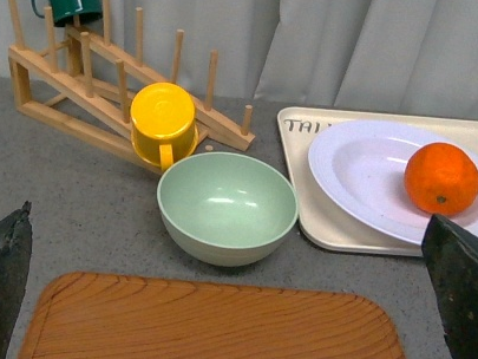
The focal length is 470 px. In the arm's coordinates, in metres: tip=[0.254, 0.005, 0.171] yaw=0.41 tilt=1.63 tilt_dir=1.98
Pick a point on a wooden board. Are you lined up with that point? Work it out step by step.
Wooden board: at (116, 346)
Where the gripper would land, going straight down: below the picture
Offset right in the picture ≈ -0.053 m
Offset up in the picture ≈ 0.177 m
Picture right, in the arm's axes = (cos(yaw), sin(yaw)) = (cos(0.41), sin(0.41)) = (0.917, 0.399)
Picture up, in the arm's axes = (-sin(yaw), cos(yaw)) = (-0.399, 0.917)
Move = offset right × picture right + offset up × picture up = -0.053 × (0.917, 0.399) + 0.177 × (-0.399, 0.917) = (-0.119, 0.141) m
Target = tip + move = (0.254, 0.005) + (-0.119, 0.141) = (0.135, 0.146) m
Distance to move = √((-0.119)² + 0.141²) = 0.185 m
Lined up (within 0.02 m)? 0.185 ≥ 0.02, so no
